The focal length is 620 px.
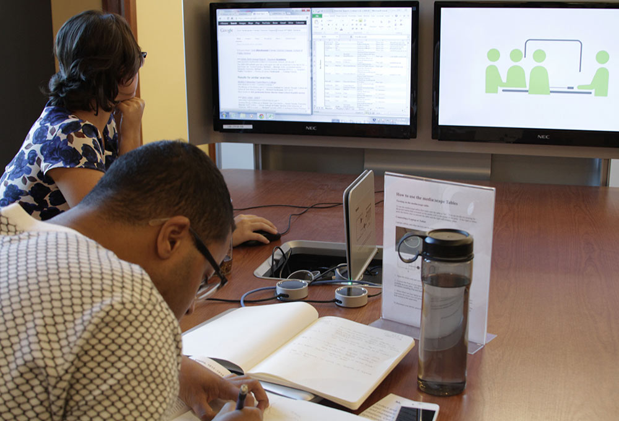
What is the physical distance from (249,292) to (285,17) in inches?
46.5

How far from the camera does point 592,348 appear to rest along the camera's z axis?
101 centimetres

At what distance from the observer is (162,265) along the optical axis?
709 millimetres

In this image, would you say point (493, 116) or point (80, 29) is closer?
point (80, 29)

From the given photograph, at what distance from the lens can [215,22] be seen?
2.18 m

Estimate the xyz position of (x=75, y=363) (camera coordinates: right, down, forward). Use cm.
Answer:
(-21, 14, 56)

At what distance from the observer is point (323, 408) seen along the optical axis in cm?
82

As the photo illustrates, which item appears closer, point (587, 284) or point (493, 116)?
point (587, 284)

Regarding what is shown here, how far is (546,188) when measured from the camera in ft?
6.91

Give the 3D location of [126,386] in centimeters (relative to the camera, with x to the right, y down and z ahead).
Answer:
(-17, 16, 58)

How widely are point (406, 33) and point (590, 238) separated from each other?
882 millimetres

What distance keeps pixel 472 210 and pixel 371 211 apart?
0.45 m

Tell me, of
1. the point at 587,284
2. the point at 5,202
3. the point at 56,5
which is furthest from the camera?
the point at 56,5

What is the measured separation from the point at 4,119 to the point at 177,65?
1390 millimetres

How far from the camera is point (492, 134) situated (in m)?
2.04

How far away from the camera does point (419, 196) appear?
1008 mm

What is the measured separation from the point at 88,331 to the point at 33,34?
3062 millimetres

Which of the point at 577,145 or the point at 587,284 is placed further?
the point at 577,145

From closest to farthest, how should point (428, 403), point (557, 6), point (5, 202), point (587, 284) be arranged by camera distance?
point (428, 403) < point (587, 284) < point (5, 202) < point (557, 6)

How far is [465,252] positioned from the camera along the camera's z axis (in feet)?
2.74

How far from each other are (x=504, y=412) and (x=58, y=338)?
578mm

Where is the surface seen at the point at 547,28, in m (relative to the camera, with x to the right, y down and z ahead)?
(0.74, -0.57, 1.94)

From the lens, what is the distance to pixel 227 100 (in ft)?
7.35
